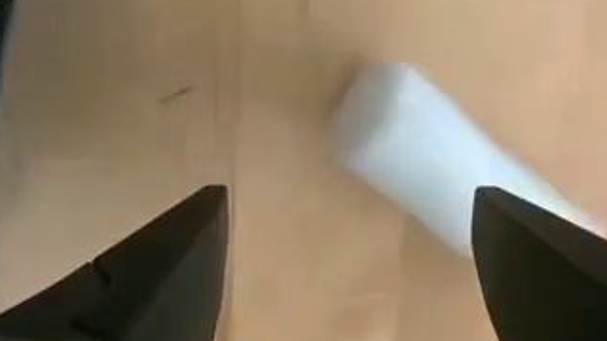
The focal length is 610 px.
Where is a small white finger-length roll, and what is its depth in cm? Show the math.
Position in the image: (431, 161)
Edges: (421, 223), (490, 140)
Size in pixels = √((490 − 421)² + (223 − 140)²) = 108 px
Real size ≈ 2.7 cm
Distance = focal length × real size ÷ size in pixels = 610 × 2.7 ÷ 108 = 15.2 cm
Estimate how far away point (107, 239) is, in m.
0.138
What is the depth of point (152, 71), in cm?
13.2
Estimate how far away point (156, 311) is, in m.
0.065
